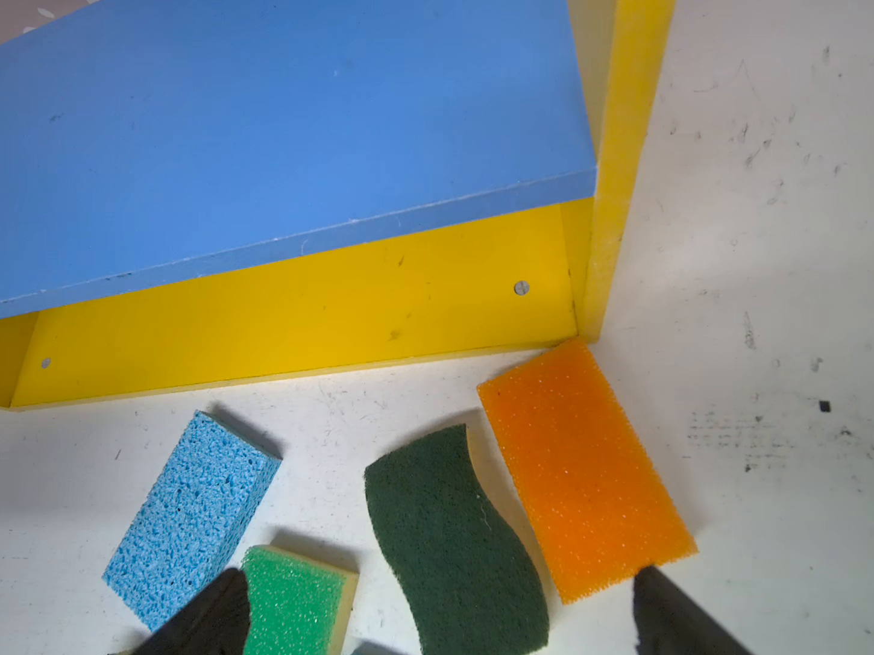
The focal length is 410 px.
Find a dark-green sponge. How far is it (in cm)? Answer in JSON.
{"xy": [452, 551], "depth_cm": 21.2}
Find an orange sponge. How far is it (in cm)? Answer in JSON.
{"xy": [594, 495], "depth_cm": 20.7}
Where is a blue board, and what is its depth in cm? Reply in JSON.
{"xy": [163, 141], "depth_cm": 18.9}
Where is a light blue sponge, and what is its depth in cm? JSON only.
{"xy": [191, 520], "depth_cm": 27.1}
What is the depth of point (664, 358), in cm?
23.6
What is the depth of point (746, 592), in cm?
19.4
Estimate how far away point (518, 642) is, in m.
0.19
